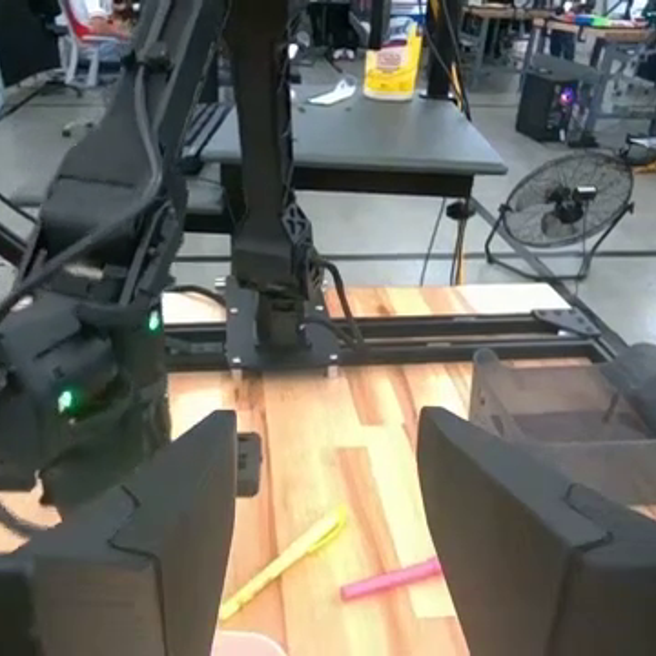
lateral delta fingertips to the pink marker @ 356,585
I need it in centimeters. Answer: Right: 4.9 centimeters.
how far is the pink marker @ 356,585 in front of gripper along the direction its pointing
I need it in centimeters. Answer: 24.3 centimeters.
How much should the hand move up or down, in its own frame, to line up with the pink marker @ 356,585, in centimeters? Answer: Down: 27.1 centimeters.
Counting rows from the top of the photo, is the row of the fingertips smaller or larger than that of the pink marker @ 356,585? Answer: Smaller.
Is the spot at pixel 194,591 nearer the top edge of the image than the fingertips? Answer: No.
